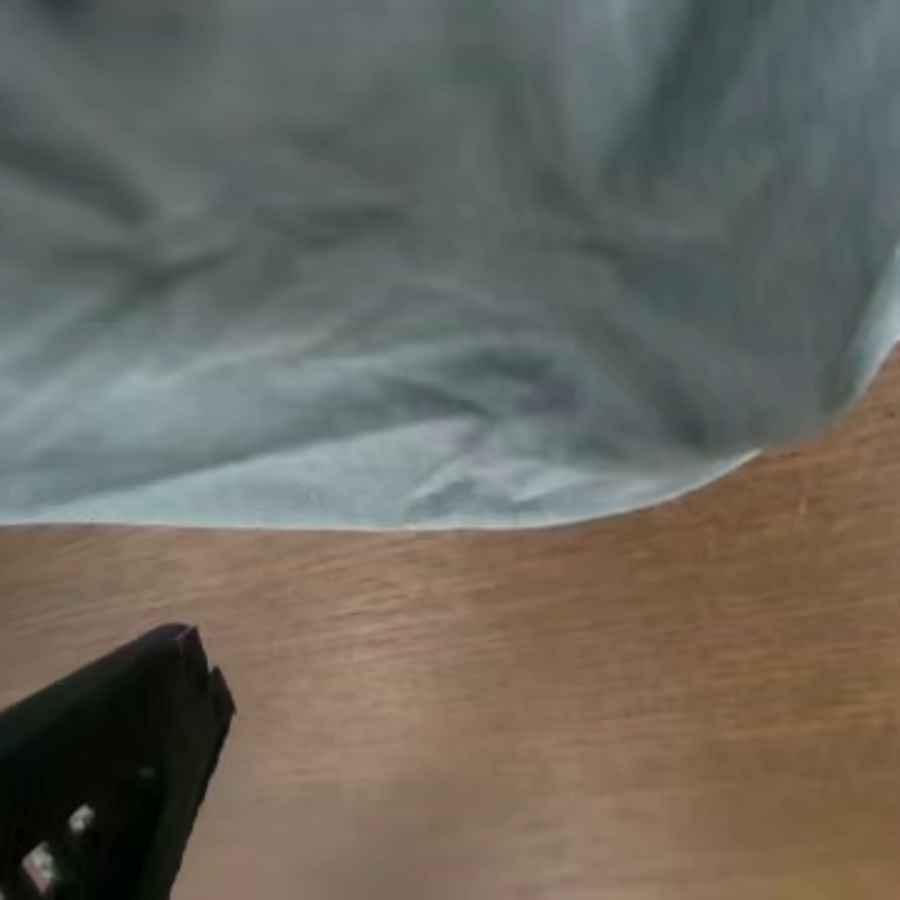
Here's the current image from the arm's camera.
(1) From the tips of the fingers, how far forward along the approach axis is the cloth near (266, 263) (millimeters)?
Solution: 61 mm
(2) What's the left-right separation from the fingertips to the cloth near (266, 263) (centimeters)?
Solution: left 5.0 cm
